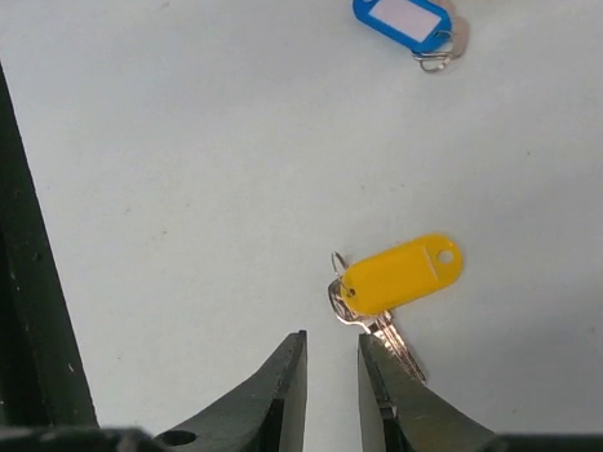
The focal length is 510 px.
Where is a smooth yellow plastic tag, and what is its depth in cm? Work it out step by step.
Location: (420, 267)
Edges: (344, 297), (459, 251)
Apparent size = √((459 - 344)² + (297 - 251)²) = 124 px
True size ≈ 4.8 cm
Distance = focal length × true size / apparent size = 510 × 4.8 / 124 = 19.7 cm
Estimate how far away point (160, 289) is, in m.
0.22
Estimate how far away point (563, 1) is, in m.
0.21
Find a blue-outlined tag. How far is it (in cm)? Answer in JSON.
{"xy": [388, 7], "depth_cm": 21.9}
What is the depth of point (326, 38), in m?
0.23
